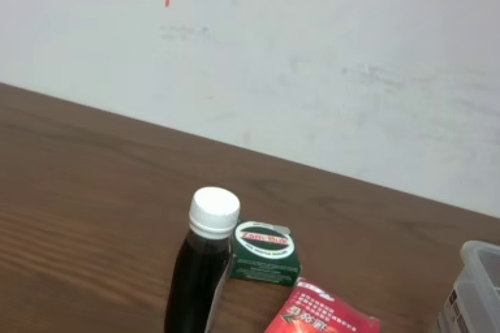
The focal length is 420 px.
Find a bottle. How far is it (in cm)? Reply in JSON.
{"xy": [199, 276], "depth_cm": 26.7}
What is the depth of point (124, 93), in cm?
61.4
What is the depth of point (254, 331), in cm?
33.0
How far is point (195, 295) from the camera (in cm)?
27.3
